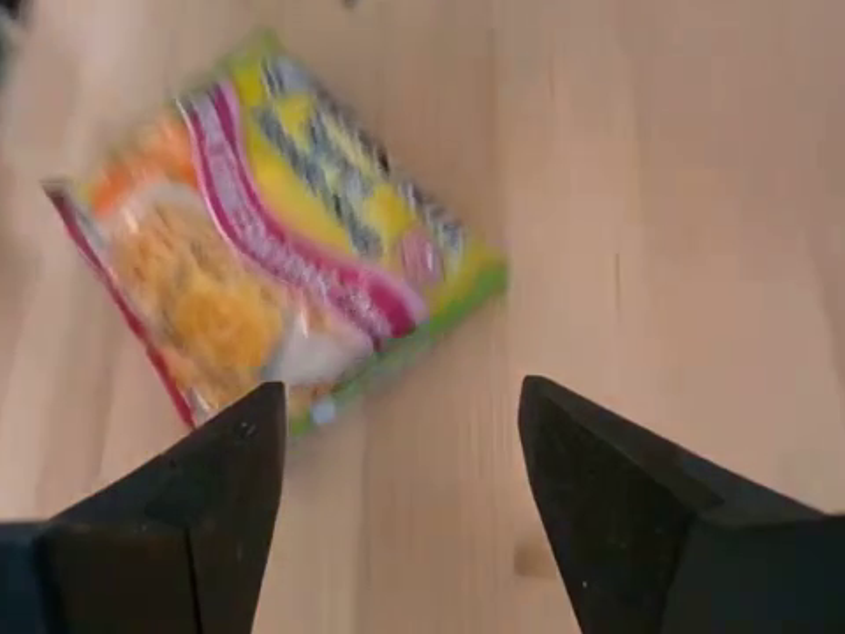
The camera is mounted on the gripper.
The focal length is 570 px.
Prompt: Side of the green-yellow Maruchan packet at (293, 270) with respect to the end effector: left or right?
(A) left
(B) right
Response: A

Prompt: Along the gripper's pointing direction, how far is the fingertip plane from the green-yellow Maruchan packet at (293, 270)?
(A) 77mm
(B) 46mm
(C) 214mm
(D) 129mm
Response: A

